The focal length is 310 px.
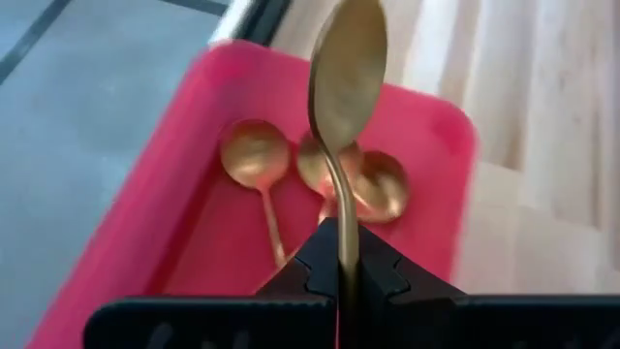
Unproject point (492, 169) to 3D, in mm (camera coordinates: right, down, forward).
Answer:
(109, -5, 188)

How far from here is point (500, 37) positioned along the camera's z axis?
0.736ft

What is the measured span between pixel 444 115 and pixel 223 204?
122 mm

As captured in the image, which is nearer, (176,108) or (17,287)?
(176,108)

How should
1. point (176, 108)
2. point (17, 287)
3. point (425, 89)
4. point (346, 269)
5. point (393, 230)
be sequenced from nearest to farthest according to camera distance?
point (346, 269) < point (176, 108) < point (393, 230) < point (425, 89) < point (17, 287)

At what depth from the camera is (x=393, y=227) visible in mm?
165

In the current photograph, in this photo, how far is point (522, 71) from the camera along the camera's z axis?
8.44 inches

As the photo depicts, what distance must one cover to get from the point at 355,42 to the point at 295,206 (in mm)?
103

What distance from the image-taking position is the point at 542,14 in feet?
0.764

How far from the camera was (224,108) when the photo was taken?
171mm

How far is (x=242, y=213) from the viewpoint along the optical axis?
0.173 m

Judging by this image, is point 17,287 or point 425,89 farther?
point 17,287

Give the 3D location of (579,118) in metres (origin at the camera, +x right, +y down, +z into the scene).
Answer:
(0.174, -0.038, 0.202)

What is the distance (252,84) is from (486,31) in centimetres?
18.0

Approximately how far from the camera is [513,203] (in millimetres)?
181

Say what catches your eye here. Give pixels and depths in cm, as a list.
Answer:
- gold spoon (345, 72): 8.8 cm
- pink tray (145, 194): 13.9 cm

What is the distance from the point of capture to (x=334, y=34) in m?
0.082

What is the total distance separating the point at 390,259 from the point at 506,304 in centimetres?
3.9
